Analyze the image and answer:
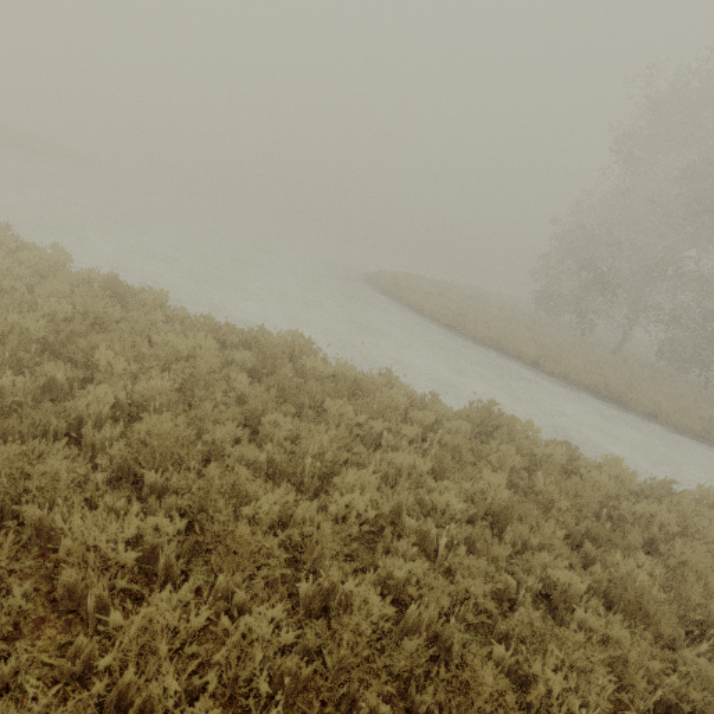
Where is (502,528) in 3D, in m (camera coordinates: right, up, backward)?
(1.88, -2.23, -5.75)

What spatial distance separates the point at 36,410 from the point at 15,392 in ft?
0.94

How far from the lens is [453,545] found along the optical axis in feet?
16.9

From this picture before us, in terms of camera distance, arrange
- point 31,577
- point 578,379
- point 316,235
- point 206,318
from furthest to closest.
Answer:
1. point 316,235
2. point 578,379
3. point 206,318
4. point 31,577

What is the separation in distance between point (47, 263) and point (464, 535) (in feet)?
30.1

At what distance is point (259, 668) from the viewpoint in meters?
2.77

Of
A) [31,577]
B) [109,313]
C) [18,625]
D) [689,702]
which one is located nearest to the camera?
[18,625]

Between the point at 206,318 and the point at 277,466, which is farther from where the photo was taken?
the point at 206,318

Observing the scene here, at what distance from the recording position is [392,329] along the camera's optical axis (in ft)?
54.1

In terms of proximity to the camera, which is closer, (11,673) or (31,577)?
(11,673)

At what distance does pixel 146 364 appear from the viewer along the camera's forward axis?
6263 millimetres

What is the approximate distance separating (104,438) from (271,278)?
14300mm

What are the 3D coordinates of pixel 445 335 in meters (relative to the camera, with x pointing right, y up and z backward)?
(3.60, 0.87, -18.30)

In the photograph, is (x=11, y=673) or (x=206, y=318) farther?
(x=206, y=318)

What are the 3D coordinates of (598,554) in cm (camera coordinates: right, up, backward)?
(315, -259, -582)

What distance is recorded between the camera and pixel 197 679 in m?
2.77

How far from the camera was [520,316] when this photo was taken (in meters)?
30.1

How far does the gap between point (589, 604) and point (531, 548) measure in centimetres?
86

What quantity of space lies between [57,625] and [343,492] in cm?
257

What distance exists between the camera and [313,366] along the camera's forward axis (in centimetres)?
804

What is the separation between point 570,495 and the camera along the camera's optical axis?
246 inches
